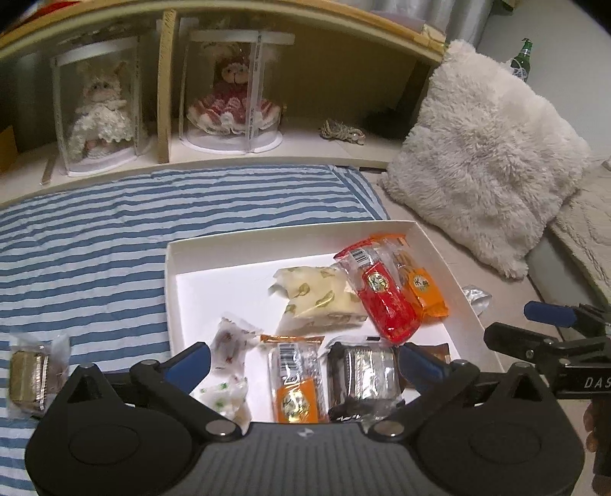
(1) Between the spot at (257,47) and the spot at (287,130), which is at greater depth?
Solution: the spot at (287,130)
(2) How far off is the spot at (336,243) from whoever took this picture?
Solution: 14 inches
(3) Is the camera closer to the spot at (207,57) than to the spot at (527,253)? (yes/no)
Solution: yes
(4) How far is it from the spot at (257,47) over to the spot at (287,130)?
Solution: 9 inches
